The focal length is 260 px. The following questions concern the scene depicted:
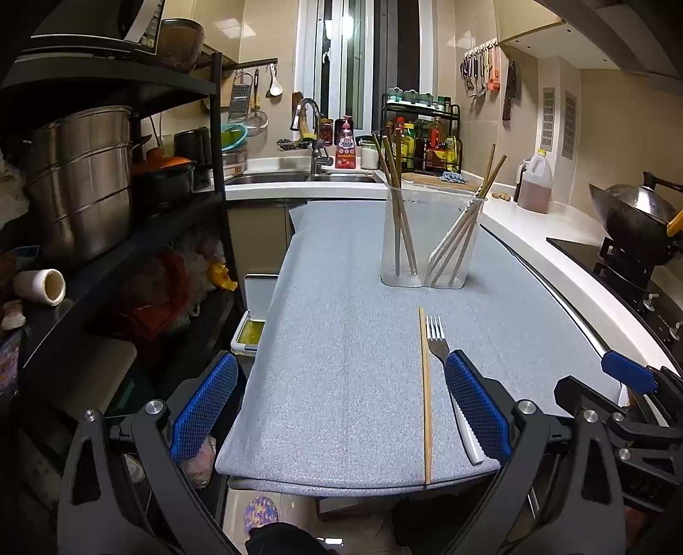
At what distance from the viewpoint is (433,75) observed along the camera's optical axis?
3.544ft

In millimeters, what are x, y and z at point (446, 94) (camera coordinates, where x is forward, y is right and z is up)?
(1107, 574, 1009)

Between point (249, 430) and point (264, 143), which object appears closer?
point (249, 430)

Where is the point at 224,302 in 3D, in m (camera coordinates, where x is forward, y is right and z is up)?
(0.879, -0.425, -0.090)

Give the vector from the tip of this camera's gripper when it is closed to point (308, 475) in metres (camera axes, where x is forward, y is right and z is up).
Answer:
(0.030, -0.026, -0.119)

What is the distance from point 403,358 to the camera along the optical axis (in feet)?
0.916

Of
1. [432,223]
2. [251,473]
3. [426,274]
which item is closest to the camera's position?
[251,473]

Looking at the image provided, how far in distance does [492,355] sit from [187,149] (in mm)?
1084

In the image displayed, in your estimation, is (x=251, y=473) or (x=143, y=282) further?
(x=143, y=282)

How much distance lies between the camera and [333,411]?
0.218 metres

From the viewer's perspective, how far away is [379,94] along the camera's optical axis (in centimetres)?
120.0

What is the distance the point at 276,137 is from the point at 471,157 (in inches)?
39.31

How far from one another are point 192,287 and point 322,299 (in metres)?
0.635

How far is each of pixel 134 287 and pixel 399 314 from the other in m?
0.634

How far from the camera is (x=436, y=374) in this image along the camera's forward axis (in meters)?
0.257

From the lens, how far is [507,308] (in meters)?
0.355

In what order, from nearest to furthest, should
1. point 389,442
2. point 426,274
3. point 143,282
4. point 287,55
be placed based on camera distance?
1. point 389,442
2. point 426,274
3. point 143,282
4. point 287,55

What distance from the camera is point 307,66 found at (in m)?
1.134

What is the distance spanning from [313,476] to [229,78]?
1626 millimetres

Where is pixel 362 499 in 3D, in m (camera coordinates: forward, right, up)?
(0.157, 0.016, -0.181)

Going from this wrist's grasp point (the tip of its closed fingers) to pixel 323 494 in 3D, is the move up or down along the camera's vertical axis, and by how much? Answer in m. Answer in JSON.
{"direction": "down", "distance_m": 0.132}

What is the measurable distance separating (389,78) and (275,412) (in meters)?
1.595

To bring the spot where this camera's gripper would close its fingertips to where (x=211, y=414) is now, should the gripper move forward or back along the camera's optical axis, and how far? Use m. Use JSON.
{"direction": "back", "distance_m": 0.051}

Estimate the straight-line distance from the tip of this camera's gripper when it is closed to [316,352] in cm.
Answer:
16.3

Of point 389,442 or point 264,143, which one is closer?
point 389,442

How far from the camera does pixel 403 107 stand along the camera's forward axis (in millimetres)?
1066

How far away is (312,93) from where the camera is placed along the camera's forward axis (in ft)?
3.989
